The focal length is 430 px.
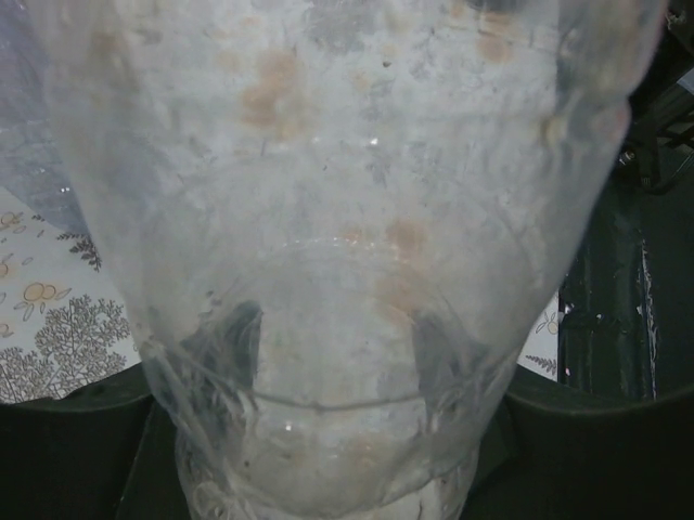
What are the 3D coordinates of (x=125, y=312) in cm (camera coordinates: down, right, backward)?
(2.8, -12.4, -24.7)

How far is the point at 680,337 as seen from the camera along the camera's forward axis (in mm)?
301

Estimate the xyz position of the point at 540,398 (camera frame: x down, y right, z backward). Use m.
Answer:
(0.023, 0.034, -0.071)

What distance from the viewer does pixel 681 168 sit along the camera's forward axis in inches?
14.29

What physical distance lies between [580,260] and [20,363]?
1.211 feet

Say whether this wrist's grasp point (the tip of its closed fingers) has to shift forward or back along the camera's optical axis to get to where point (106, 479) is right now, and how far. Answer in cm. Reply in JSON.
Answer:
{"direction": "back", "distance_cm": 9.1}

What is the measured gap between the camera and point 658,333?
0.984ft

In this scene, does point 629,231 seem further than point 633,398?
Yes

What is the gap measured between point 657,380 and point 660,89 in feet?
0.781

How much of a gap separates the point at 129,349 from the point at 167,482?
0.188m

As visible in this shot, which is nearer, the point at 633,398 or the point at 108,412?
the point at 108,412

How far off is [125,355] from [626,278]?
0.348 m

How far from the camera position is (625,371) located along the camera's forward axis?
0.948 ft

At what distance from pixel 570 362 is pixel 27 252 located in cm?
35.1

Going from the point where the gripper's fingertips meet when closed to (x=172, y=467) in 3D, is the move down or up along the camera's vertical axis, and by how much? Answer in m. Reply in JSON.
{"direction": "down", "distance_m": 0.020}

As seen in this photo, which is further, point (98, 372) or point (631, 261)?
point (631, 261)

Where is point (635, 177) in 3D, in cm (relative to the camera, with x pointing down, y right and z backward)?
(-7.2, 24.6, -34.8)

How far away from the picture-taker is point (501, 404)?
7.1cm

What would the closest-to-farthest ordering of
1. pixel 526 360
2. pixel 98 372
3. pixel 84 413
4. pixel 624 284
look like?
1. pixel 84 413
2. pixel 98 372
3. pixel 526 360
4. pixel 624 284

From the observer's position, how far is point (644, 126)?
362 mm

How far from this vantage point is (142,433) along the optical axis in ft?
0.213

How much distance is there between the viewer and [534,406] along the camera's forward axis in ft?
0.209

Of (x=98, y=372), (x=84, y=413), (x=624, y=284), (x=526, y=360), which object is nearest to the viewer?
(x=84, y=413)

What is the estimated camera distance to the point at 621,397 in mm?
282

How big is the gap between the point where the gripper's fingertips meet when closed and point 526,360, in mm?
183

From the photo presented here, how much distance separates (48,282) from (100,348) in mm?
52

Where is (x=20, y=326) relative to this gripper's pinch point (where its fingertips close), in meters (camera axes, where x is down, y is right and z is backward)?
(0.017, -0.176, -0.085)
